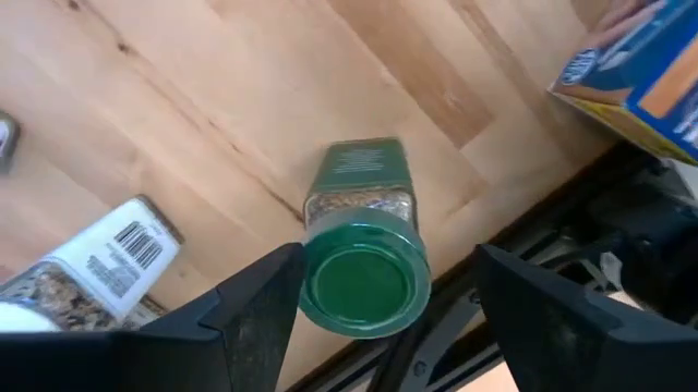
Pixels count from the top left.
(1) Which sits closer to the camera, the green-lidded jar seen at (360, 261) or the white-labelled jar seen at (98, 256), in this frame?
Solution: the green-lidded jar
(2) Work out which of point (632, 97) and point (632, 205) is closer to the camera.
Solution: point (632, 97)
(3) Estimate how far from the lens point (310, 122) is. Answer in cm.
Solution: 19.5 cm
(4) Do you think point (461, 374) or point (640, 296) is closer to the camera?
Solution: point (640, 296)
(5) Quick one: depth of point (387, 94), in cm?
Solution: 19.1 cm
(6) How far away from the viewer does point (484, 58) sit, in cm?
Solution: 18.5 cm
